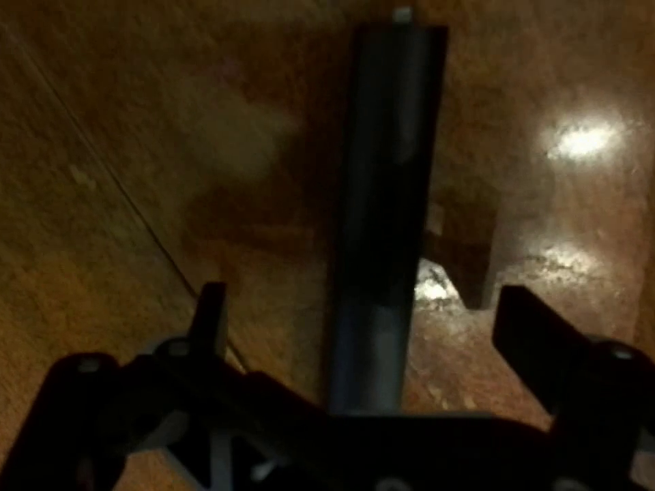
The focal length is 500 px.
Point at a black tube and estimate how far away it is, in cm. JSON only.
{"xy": [399, 48], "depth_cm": 13.0}
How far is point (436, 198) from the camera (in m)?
0.159
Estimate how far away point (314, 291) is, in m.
0.172
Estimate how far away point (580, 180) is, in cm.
15.6
